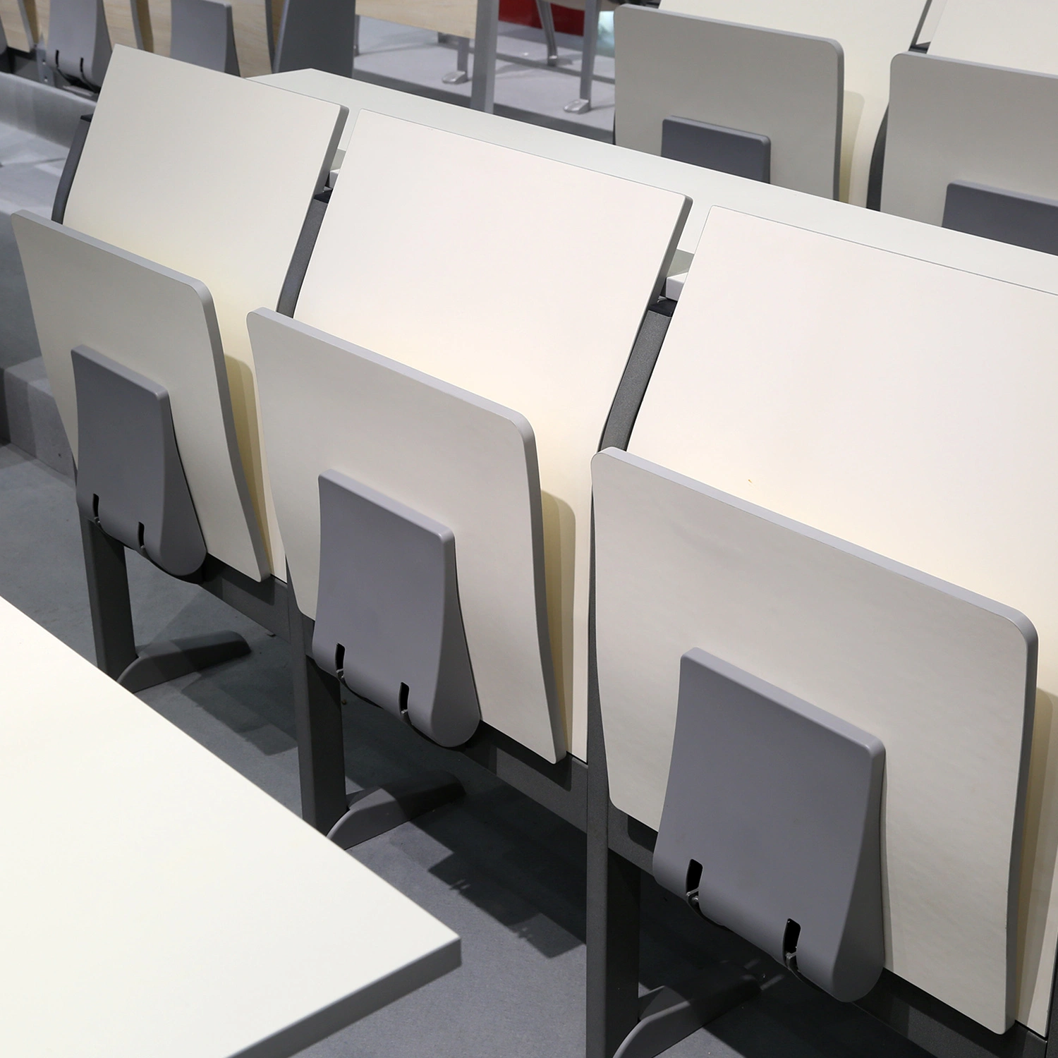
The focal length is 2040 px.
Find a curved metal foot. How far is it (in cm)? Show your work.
Pixel: (393, 806)
Edges: (327, 835), (457, 779)
Span in the image = sqrt((457 - 327)^2 + (835 - 779)^2) = 142 px
Real span: about 19.8 cm
Distance from the camera = focal length * real span / span in the image = 2040 * 19.8 / 142 = 284.5 cm
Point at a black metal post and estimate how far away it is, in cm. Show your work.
Pixel: (317, 730)
Edges: (289, 571), (329, 829)
Span in the image = sqrt((329 - 289)^2 + (829 - 571)^2) = 261 px
Real span: about 34.4 cm
Distance from the camera = focal length * real span / span in the image = 2040 * 34.4 / 261 = 268.9 cm
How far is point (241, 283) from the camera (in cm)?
253.6
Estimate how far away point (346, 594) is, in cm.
238.1
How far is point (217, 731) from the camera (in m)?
3.04
